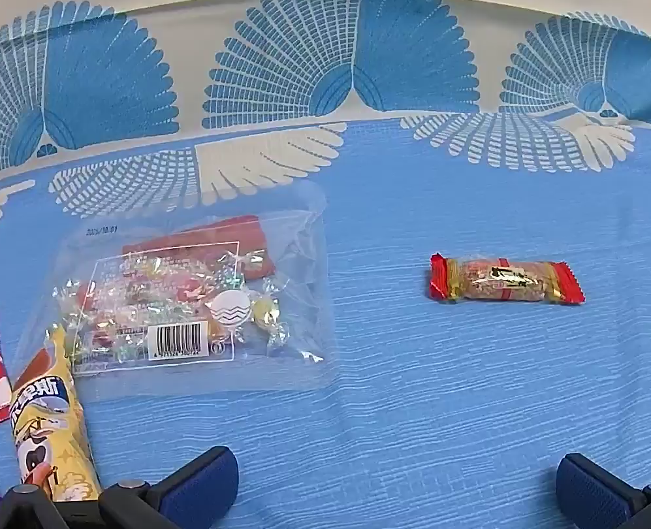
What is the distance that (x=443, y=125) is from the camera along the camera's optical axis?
0.429 meters

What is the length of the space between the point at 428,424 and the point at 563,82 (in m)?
0.475

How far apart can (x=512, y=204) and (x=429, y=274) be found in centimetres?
10.2

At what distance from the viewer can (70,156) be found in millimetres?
413

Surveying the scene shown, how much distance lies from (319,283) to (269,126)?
0.259 metres

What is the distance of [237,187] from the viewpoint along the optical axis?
0.336 meters

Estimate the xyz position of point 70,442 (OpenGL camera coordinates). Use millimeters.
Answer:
(-80, -50, -128)

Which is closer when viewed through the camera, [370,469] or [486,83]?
[370,469]

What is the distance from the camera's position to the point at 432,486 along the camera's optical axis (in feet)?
0.423

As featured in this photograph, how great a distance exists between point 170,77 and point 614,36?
18.95 inches

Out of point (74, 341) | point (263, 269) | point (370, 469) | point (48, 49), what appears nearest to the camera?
point (370, 469)

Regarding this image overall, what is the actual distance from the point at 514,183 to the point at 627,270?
4.59 inches

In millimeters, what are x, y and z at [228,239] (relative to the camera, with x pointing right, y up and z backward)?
(-52, 14, -260)

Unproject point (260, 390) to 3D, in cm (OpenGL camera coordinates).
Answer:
(-2.4, -4.4, -17.0)

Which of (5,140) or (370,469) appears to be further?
(5,140)

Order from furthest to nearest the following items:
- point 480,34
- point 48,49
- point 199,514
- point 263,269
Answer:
point 480,34 → point 48,49 → point 263,269 → point 199,514

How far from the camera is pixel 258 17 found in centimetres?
41.1

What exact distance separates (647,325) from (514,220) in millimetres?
109

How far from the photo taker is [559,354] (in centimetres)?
17.3

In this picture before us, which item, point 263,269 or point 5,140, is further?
point 5,140

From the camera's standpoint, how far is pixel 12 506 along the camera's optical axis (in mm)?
72

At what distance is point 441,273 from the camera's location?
218 millimetres

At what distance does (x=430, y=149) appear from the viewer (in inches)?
14.86
